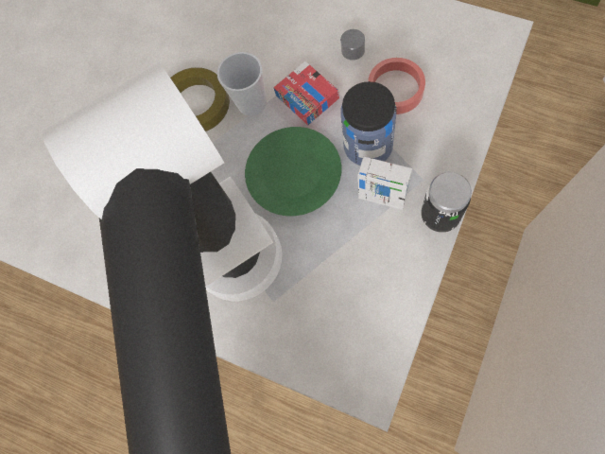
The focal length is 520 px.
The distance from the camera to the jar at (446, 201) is 68.0cm.
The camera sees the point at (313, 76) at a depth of 84.8cm.
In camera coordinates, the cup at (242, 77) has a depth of 84.6cm.
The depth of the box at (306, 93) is 84.0cm.
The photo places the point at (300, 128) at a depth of 83.5cm.
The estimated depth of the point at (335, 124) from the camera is 84.6cm.
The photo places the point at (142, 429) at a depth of 39.7cm.
